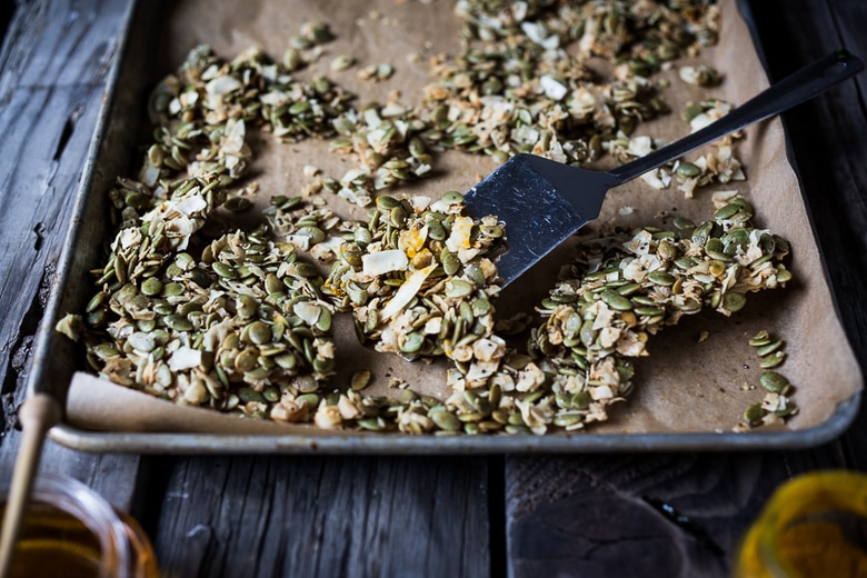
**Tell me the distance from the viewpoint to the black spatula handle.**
around 0.603 m

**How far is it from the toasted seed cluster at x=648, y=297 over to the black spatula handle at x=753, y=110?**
around 0.115 m

